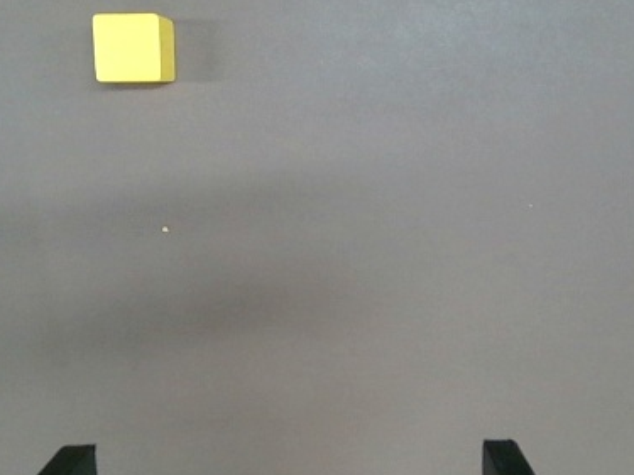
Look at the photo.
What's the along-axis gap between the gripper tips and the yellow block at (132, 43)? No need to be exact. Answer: About 34 cm.
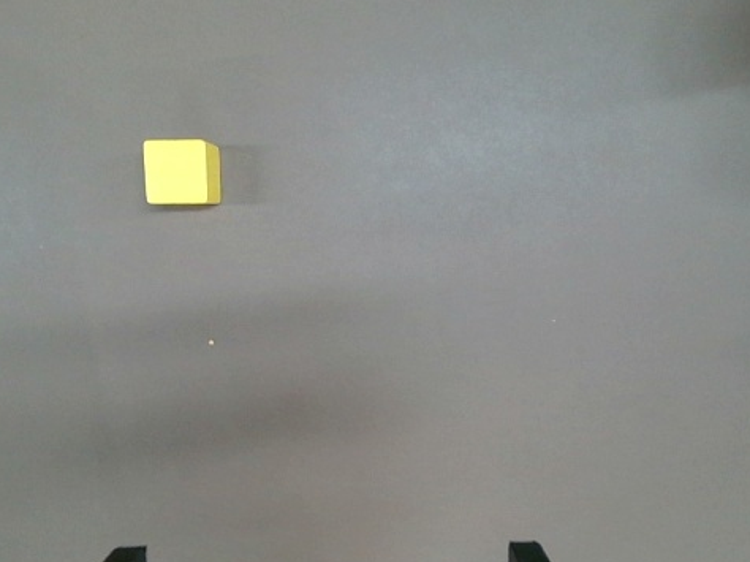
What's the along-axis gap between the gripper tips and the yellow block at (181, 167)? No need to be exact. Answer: About 34 cm.
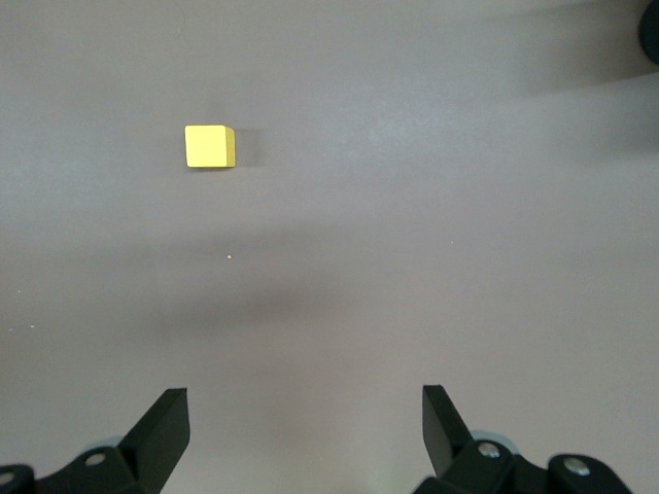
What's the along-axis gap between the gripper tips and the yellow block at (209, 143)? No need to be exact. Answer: About 34 cm.
